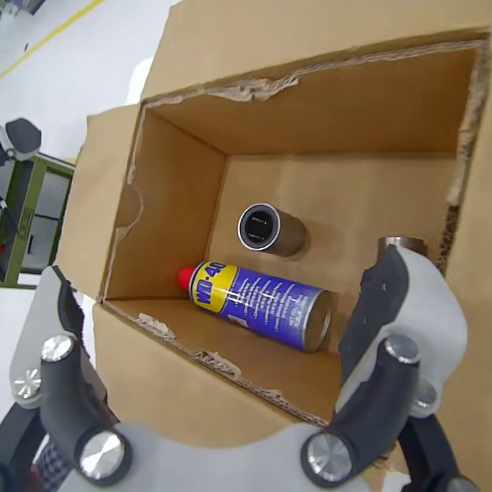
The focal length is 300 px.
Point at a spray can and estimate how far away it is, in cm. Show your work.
Location: (259, 305)
Edge pixels: (246, 329), (261, 273)
Size in the image = √((261 - 246)² + (329 - 273)²) = 58 px
Physical size ≈ 6.1 cm
Depth = focal length × physical size / size in the image = 300 × 6.1 / 58 = 31.6 cm
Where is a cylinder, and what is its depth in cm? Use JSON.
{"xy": [271, 230], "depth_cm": 31.4}
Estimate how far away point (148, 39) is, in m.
1.77
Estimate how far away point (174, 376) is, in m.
0.25
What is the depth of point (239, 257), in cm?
40.9
